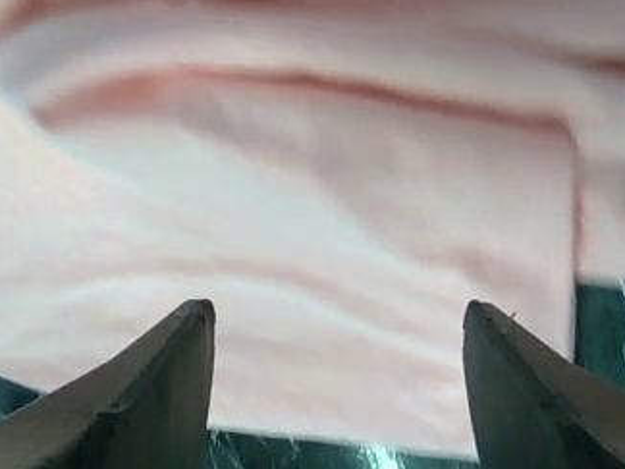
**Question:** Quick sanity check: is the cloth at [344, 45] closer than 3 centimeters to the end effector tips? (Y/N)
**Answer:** N

